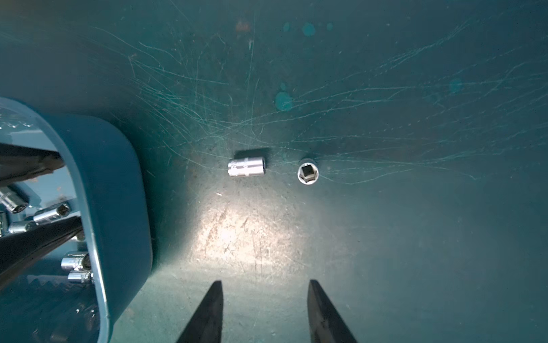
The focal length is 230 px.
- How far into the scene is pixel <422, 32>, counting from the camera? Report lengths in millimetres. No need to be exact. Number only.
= 149
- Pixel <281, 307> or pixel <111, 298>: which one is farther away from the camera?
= pixel <281, 307>
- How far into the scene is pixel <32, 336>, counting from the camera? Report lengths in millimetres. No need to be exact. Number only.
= 156
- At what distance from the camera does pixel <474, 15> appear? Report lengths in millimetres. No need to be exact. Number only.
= 146
